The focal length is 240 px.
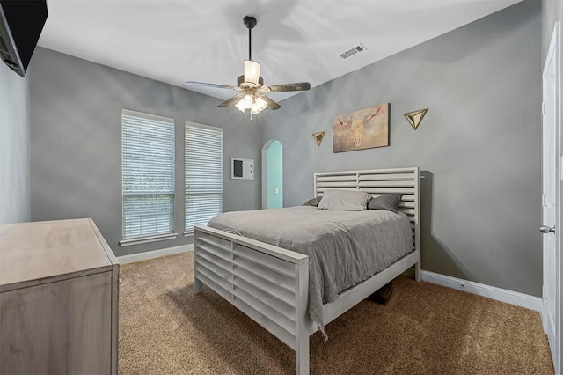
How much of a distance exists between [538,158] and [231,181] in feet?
14.1

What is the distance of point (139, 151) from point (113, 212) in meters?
0.98

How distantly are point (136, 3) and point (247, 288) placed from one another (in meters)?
2.75

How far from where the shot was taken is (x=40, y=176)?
293 centimetres

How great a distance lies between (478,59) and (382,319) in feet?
9.23

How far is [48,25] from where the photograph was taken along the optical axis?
2.54m

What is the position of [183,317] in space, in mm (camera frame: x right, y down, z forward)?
(-865, 1145, 2082)

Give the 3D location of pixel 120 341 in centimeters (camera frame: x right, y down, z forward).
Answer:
(-119, 115, 175)

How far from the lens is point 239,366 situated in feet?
4.98

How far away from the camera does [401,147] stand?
3092 mm

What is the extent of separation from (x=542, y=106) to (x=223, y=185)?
172 inches

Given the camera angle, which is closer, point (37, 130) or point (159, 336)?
point (159, 336)

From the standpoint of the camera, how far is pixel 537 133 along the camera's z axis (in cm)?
217

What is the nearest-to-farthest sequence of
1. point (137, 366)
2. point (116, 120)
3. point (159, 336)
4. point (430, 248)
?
point (137, 366)
point (159, 336)
point (430, 248)
point (116, 120)

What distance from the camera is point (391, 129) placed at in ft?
10.5

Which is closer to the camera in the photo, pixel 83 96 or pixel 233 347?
pixel 233 347

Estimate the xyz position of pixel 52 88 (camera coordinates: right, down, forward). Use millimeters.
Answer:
(-2916, -1259, 3004)

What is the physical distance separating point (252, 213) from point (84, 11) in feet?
8.50

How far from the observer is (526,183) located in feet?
7.34

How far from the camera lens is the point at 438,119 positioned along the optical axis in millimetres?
2773

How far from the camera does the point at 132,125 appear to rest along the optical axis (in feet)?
11.9

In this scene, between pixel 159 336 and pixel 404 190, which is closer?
pixel 159 336

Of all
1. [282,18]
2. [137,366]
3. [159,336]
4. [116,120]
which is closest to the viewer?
[137,366]
